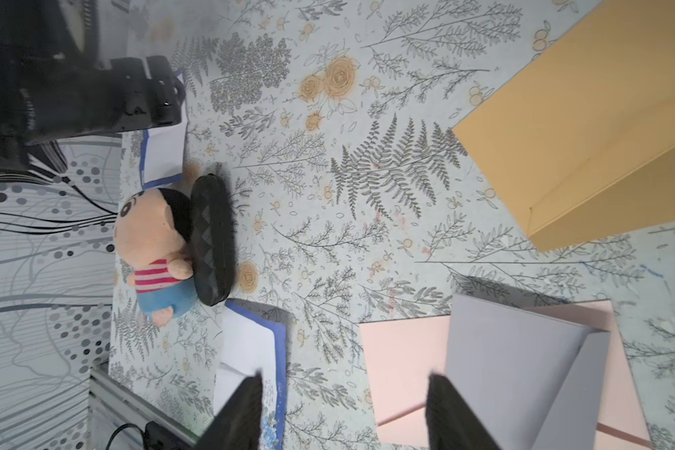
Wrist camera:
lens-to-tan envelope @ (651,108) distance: 24.3 cm
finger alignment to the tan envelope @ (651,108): 21.8 cm right, then 3.5 cm up
